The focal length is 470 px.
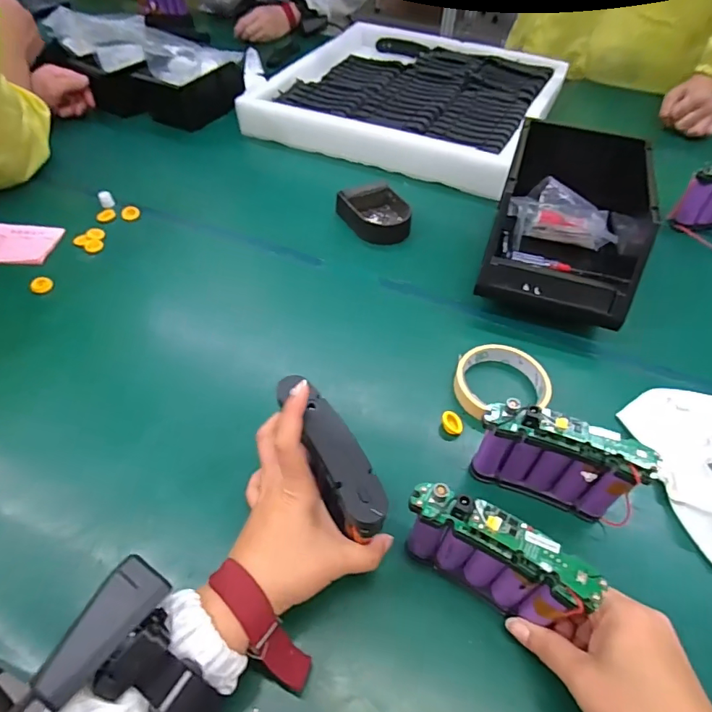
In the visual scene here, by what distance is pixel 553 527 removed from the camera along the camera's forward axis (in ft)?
1.33

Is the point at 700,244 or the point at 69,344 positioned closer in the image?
the point at 69,344

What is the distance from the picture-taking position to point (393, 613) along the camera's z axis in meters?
0.34

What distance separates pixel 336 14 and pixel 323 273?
0.89 meters

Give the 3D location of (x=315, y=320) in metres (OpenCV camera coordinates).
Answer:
(-0.044, -0.038, 0.519)

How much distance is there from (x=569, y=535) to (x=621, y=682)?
0.15m

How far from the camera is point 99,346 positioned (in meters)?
0.53

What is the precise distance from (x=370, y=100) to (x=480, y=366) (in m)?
0.55

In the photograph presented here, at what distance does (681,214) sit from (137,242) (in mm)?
727

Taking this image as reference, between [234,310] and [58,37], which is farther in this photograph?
[58,37]

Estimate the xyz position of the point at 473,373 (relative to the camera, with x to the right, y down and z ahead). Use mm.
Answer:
(121, 17, 485)

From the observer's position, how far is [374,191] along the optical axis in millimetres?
644

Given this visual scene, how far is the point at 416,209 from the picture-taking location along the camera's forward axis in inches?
27.62

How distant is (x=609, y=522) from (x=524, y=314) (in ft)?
0.78

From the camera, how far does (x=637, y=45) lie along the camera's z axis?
89.8cm

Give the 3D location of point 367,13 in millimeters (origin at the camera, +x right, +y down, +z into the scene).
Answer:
(29, -828, 1143)

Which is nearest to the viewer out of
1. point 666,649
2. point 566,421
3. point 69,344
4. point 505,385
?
point 666,649

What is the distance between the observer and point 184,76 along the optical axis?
2.494ft

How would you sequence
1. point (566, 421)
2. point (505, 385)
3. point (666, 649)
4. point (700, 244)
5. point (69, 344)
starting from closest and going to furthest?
point (666, 649) → point (566, 421) → point (505, 385) → point (69, 344) → point (700, 244)

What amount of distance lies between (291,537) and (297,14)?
3.958 ft

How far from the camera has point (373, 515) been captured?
28.4cm

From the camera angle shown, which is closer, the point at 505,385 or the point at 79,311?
the point at 505,385

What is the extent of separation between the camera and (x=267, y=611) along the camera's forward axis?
28.5 cm
